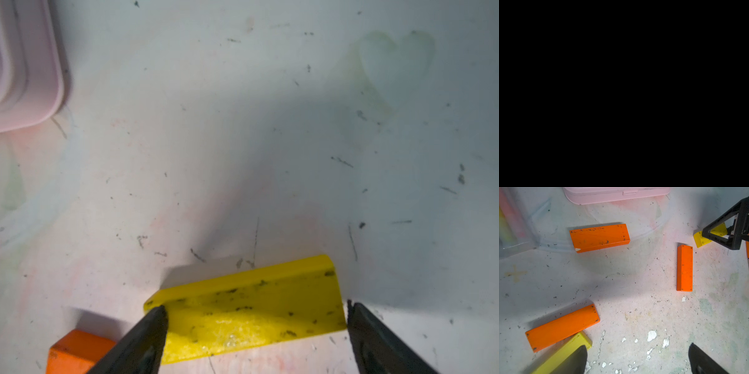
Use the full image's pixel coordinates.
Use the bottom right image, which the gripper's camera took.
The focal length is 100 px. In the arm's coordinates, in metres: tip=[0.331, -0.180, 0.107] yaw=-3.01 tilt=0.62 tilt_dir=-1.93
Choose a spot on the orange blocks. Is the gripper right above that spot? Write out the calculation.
Orange blocks: pixel (599, 238)
Where the gripper would land: (620, 321)
Error right in the picture ≈ -0.037 m
Error up in the picture ≈ 0.128 m
Picture right, in the arm's axes = (cos(yaw), sin(yaw)) = (cos(-3.01), sin(-3.01)) = (-0.991, -0.131)
Picture up, in the arm's axes = (-sin(yaw), cos(yaw)) = (0.131, -0.991)
Move = error right * picture right + error up * picture up = -0.037 * (-0.991, -0.131) + 0.128 * (0.131, -0.991) = (0.053, -0.122) m
Target = tip + move = (0.331, -0.180) + (0.053, -0.122) = (0.384, -0.302) m
Distance to move = sqrt(0.053^2 + (-0.122)^2) = 0.133 m
Lined up (within 0.02 m)? 0.133 >= 0.02, so no
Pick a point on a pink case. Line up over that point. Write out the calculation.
Pink case: pixel (617, 193)
Where the gripper would land: (620, 321)
Error right in the picture ≈ -0.011 m
Error up in the picture ≈ 0.198 m
Picture right, in the arm's axes = (cos(yaw), sin(yaw)) = (cos(-3.01), sin(-3.01)) = (-0.991, -0.131)
Picture up, in the arm's axes = (-sin(yaw), cos(yaw)) = (0.131, -0.991)
Move = error right * picture right + error up * picture up = -0.011 * (-0.991, -0.131) + 0.198 * (0.131, -0.991) = (0.037, -0.195) m
Target = tip + move = (0.331, -0.180) + (0.037, -0.195) = (0.368, -0.375) m
Distance to move = sqrt(0.037^2 + (-0.195)^2) = 0.198 m
Lined up before the move (within 0.02 m)? 0.198 >= 0.02, so no
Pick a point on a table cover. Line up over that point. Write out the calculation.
Table cover: pixel (637, 284)
Where the gripper would land: (620, 321)
Error right in the picture ≈ 0.030 m
Error up in the picture ≈ 0.063 m
Picture right, in the arm's axes = (cos(yaw), sin(yaw)) = (cos(-3.01), sin(-3.01)) = (-0.991, -0.131)
Picture up, in the arm's axes = (-sin(yaw), cos(yaw)) = (0.131, -0.991)
Move = error right * picture right + error up * picture up = 0.030 * (-0.991, -0.131) + 0.063 * (0.131, -0.991) = (-0.021, -0.066) m
Target = tip + move = (0.331, -0.180) + (-0.021, -0.066) = (0.310, -0.246) m
Distance to move = sqrt((-0.021)^2 + (-0.066)^2) = 0.069 m
Lined up before the move (within 0.02 m)? 0.069 >= 0.02, so no
